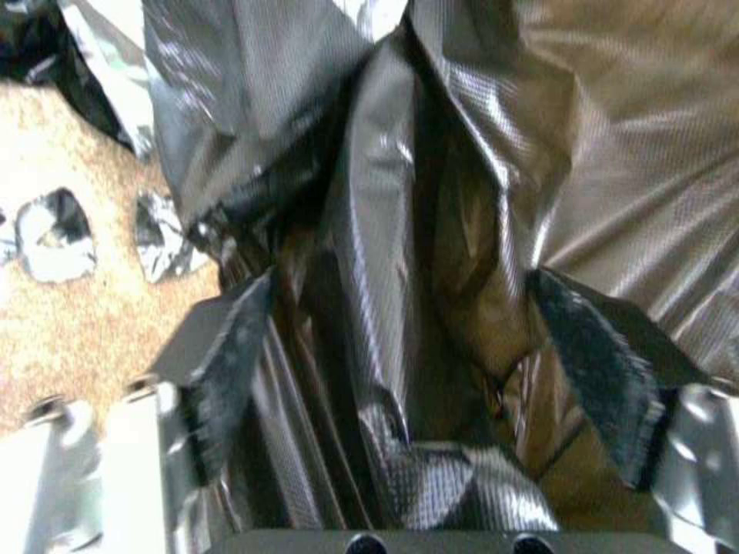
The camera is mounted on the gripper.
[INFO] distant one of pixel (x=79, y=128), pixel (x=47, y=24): pixel (x=79, y=128)
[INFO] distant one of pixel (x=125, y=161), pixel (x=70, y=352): pixel (x=125, y=161)
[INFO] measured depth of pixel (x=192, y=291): 323 mm
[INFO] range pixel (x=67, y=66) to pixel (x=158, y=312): 156 mm
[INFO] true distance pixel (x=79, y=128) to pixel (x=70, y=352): 146 mm
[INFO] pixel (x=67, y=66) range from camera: 285 mm
